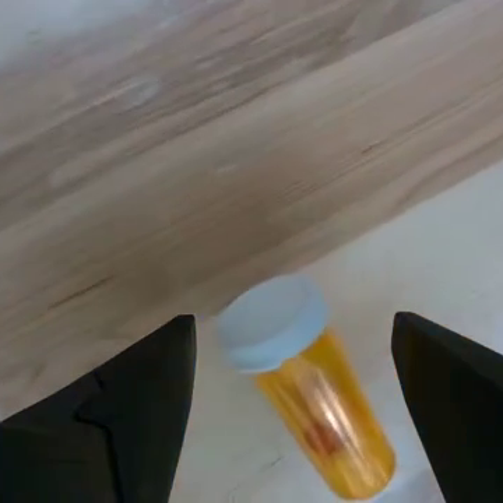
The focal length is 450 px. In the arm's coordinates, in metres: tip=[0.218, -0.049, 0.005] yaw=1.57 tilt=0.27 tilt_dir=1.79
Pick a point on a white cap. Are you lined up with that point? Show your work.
White cap: pixel (270, 324)
Spot straight below the gripper: (295, 334)
Offset right in the picture ≈ -0.007 m
Offset up in the picture ≈ 0.005 m
Picture right, in the arm's axes = (cos(yaw), sin(yaw)) = (cos(1.57), sin(1.57)) = (0.001, 1.000)
Picture up, in the arm's axes = (-sin(yaw), cos(yaw)) = (-1.000, 0.001)
Move = offset right · picture right + offset up · picture up = -0.007 · (0.001, 1.000) + 0.005 · (-1.000, 0.001) = (-0.005, -0.007) m
Goal = tip + move = (0.218, -0.049) + (-0.005, -0.007) = (0.213, -0.056) m
Distance to move = √((-0.005)² + (-0.007)²) = 0.009 m
Lined up (within 0.02 m)? 0.009 < 0.02, so yes
